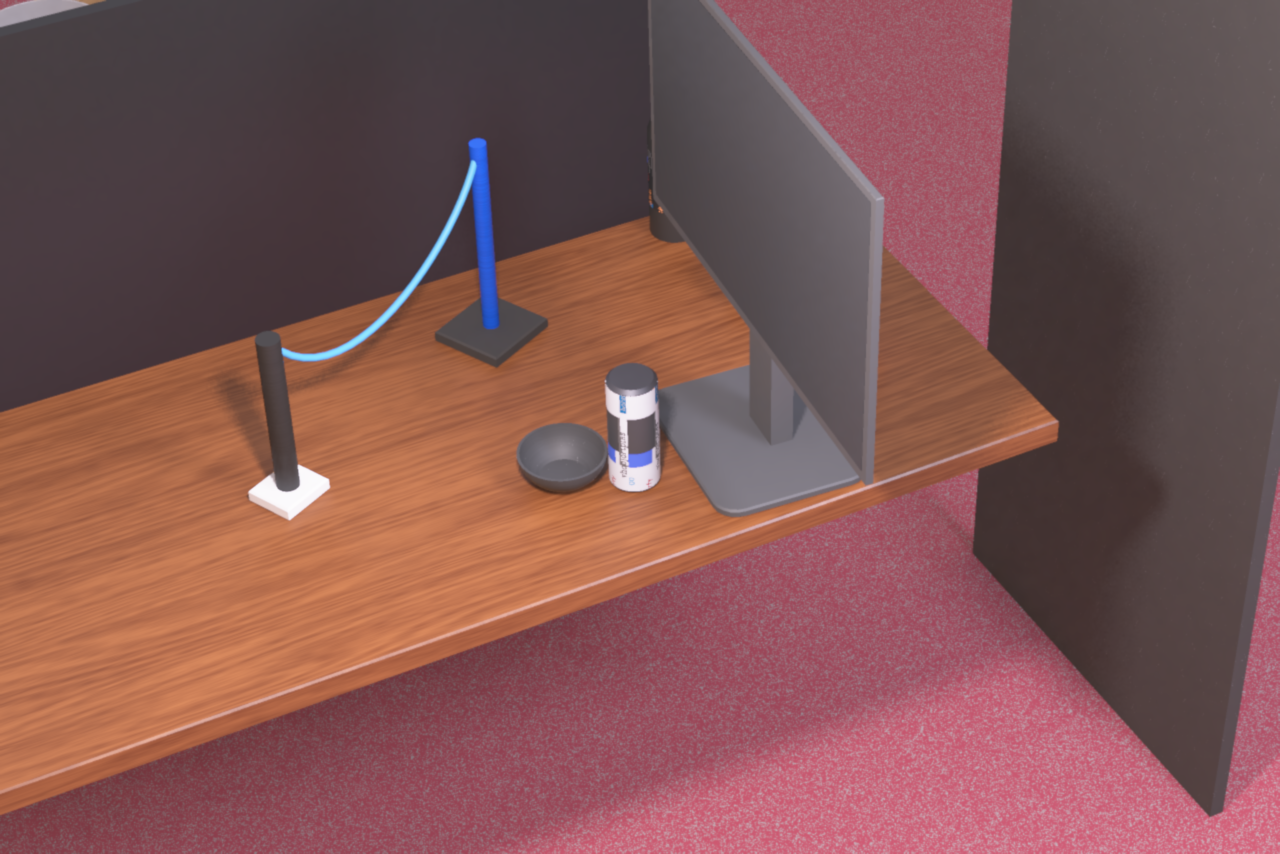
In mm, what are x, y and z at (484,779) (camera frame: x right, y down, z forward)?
(-202, 458, 3454)

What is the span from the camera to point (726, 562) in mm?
3768

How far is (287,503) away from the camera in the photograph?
271.5cm

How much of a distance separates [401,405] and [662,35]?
489 mm

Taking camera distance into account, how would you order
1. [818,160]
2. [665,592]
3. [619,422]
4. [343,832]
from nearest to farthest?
[818,160] < [619,422] < [343,832] < [665,592]

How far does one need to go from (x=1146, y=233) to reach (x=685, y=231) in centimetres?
60.1

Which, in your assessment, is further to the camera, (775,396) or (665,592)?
(665,592)

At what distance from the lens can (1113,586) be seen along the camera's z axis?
3.419 metres

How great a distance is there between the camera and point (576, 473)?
9.045ft

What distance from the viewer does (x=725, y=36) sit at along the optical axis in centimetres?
255.5

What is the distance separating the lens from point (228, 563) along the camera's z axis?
8.754ft

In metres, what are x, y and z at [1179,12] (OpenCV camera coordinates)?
(0.586, -0.450, 2.888)

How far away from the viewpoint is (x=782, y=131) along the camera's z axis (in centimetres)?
247.8

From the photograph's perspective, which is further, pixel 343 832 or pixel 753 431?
pixel 343 832

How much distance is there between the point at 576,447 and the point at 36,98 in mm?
754

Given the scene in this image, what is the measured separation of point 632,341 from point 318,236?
52.8cm

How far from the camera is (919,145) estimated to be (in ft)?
15.046
